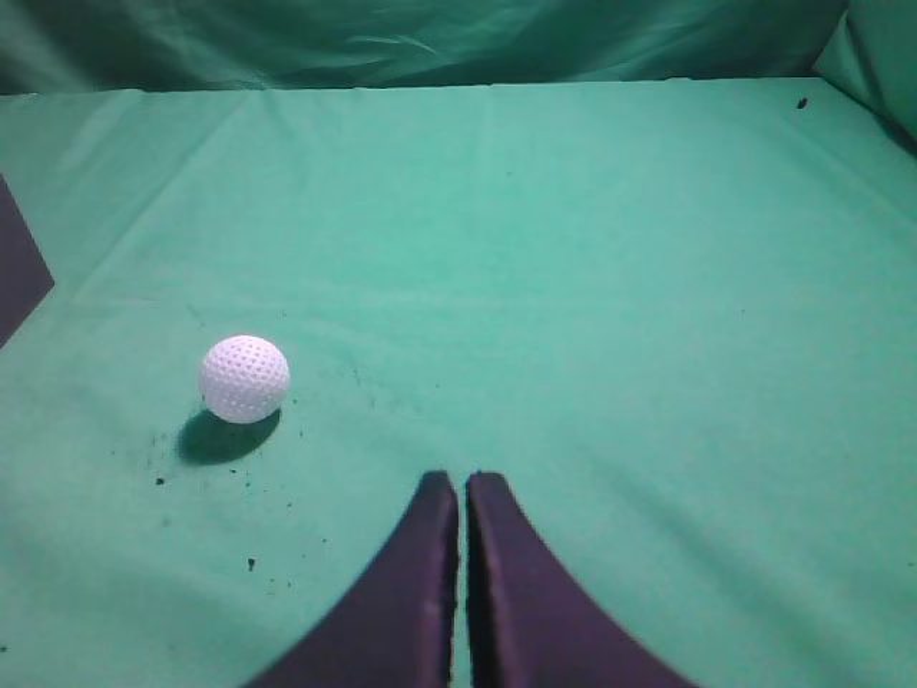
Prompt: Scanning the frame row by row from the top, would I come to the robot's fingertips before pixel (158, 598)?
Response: yep

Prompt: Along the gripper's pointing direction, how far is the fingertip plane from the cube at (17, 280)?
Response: approximately 27.7 cm

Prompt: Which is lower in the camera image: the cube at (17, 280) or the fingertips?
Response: the fingertips

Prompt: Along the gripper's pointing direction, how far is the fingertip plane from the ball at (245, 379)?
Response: approximately 16.5 cm

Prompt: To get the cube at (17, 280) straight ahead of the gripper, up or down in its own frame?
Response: down

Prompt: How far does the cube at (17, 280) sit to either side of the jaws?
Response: 23.9 cm to the left

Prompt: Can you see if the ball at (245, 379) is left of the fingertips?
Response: yep

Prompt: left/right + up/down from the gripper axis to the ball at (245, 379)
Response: 8.6 cm to the left, 7.5 cm down

